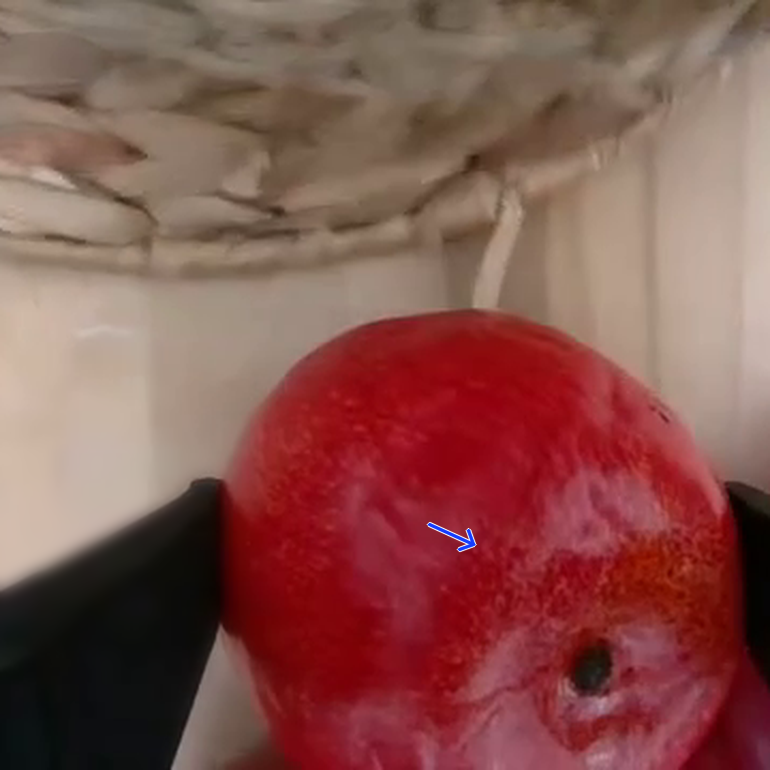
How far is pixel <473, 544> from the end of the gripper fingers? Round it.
Pixel <473, 544> is 0.03 metres away.
